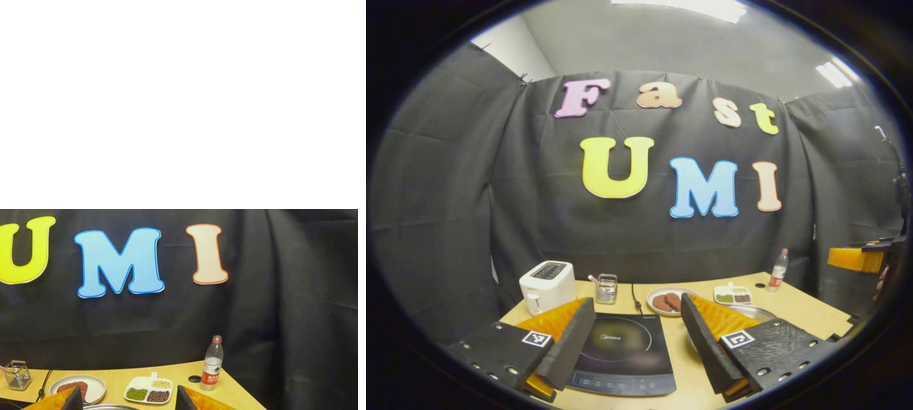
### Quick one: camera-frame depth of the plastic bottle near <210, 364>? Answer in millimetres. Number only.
646

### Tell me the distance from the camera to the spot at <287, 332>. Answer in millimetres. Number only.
818

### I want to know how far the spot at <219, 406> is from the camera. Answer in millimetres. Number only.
110

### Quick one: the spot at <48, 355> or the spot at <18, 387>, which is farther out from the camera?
spot at <48, 355>

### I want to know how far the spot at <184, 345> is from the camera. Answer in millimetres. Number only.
892

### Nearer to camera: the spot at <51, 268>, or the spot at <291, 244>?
spot at <51, 268>

